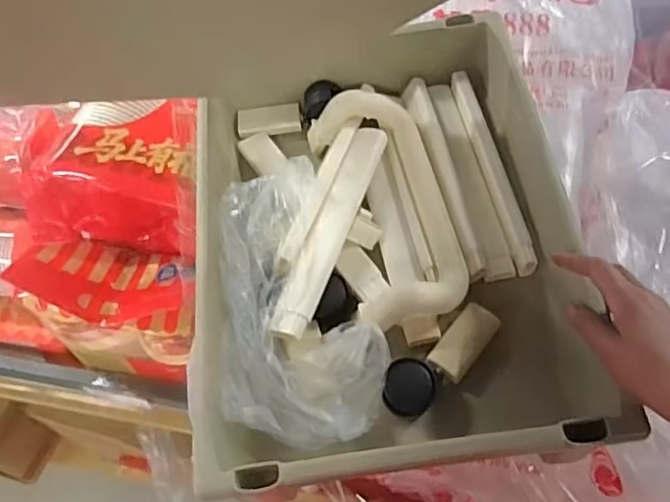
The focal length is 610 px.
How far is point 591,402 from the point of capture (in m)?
0.485

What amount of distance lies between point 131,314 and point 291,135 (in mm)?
277

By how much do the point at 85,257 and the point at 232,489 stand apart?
0.421 meters

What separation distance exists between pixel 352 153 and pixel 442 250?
0.486ft

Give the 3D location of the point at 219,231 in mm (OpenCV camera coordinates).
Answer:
(-107, -18, 567)

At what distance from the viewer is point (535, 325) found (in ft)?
1.805

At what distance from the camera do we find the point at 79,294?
28.15 inches

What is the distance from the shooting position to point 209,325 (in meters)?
0.512

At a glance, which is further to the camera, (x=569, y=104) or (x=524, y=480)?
(x=569, y=104)

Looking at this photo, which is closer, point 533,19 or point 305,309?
point 305,309

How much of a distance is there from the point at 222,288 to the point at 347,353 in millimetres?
130

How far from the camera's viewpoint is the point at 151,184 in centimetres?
67.4

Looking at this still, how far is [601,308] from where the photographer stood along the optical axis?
471 millimetres

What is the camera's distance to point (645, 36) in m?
0.987

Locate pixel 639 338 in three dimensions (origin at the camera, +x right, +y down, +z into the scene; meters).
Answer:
(0.215, 0.062, 0.421)

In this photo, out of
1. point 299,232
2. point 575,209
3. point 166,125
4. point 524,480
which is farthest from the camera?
point 166,125

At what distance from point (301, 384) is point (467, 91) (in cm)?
37.1

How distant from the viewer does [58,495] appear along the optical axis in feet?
5.013

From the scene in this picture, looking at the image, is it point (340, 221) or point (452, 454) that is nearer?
point (452, 454)

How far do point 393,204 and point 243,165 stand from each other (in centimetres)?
18.3

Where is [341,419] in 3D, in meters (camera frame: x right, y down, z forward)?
(0.006, 0.139, 0.502)

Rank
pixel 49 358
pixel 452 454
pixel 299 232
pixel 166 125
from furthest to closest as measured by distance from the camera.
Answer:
1. pixel 49 358
2. pixel 166 125
3. pixel 299 232
4. pixel 452 454

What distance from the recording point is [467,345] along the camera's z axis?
53.8cm
